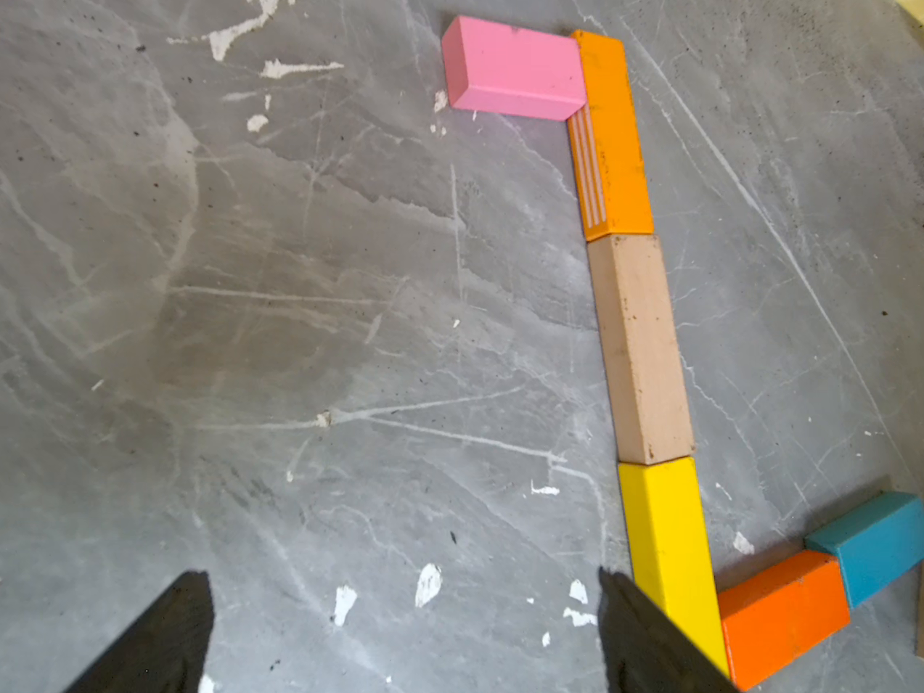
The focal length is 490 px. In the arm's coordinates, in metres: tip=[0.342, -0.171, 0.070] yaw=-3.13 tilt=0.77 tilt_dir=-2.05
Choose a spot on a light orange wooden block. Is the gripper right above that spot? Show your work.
Light orange wooden block: at (655, 436)
Going straight down, the gripper lands at: (311, 534)
Gap right in the image ≈ 0.135 m
Gap up in the image ≈ 0.026 m
Image right, in the arm's axes = (cos(yaw), sin(yaw)) = (cos(-3.13), sin(-3.13)) = (-1.000, -0.012)
Image up, in the arm's axes = (-sin(yaw), cos(yaw)) = (0.012, -1.000)
Move = gap right * image right + gap up * image up = 0.135 * (-1.000, -0.012) + 0.026 * (0.012, -1.000) = (-0.135, -0.028) m
Goal = tip + move = (0.342, -0.171) + (-0.135, -0.028) = (0.207, -0.199) m
Length of the move = sqrt((-0.135)^2 + (-0.028)^2) = 0.138 m
Lined up (within 0.02 m)? 0.138 >= 0.02, so no
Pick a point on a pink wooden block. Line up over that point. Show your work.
Pink wooden block: at (514, 70)
Going straight down, the gripper lands at: (311, 534)
Gap right in the image ≈ 0.072 m
Gap up in the image ≈ 0.160 m
Image right, in the arm's axes = (cos(yaw), sin(yaw)) = (cos(-3.13), sin(-3.13)) = (-1.000, -0.012)
Image up, in the arm's axes = (-sin(yaw), cos(yaw)) = (0.012, -1.000)
Move = gap right * image right + gap up * image up = 0.072 * (-1.000, -0.012) + 0.160 * (0.012, -1.000) = (-0.070, -0.161) m
Goal = tip + move = (0.342, -0.171) + (-0.070, -0.161) = (0.272, -0.332) m
Length of the move = sqrt((-0.070)^2 + (-0.161)^2) = 0.176 m
Lined up to begin with (within 0.02 m)? 0.176 >= 0.02, so no
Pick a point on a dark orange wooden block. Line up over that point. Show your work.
Dark orange wooden block: at (785, 608)
Going straight down, the gripper lands at: (311, 534)
Gap right in the image ≈ 0.209 m
Gap up in the image ≈ -0.043 m
Image right, in the arm's axes = (cos(yaw), sin(yaw)) = (cos(-3.13), sin(-3.13)) = (-1.000, -0.012)
Image up, in the arm's axes = (-sin(yaw), cos(yaw)) = (0.012, -1.000)
Move = gap right * image right + gap up * image up = 0.209 * (-1.000, -0.012) + (-0.043) * (0.012, -1.000) = (-0.210, 0.040) m
Goal = tip + move = (0.342, -0.171) + (-0.210, 0.040) = (0.132, -0.131) m
Length of the move = sqrt((-0.210)^2 + 0.040^2) = 0.214 m
Lined up to begin with (within 0.02 m)? 0.214 >= 0.02, so no
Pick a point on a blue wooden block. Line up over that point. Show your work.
Blue wooden block: at (877, 539)
Going straight down, the gripper lands at: (311, 534)
Gap right in the image ≈ 0.291 m
Gap up in the image ≈ -0.023 m
Image right, in the arm's axes = (cos(yaw), sin(yaw)) = (cos(-3.13), sin(-3.13)) = (-1.000, -0.012)
Image up, in the arm's axes = (-sin(yaw), cos(yaw)) = (0.012, -1.000)
Move = gap right * image right + gap up * image up = 0.291 * (-1.000, -0.012) + (-0.023) * (0.012, -1.000) = (-0.291, 0.020) m
Goal = tip + move = (0.342, -0.171) + (-0.291, 0.020) = (0.051, -0.151) m
Length of the move = sqrt((-0.291)^2 + 0.020^2) = 0.292 m
Lined up to begin with (within 0.02 m)? 0.292 >= 0.02, so no
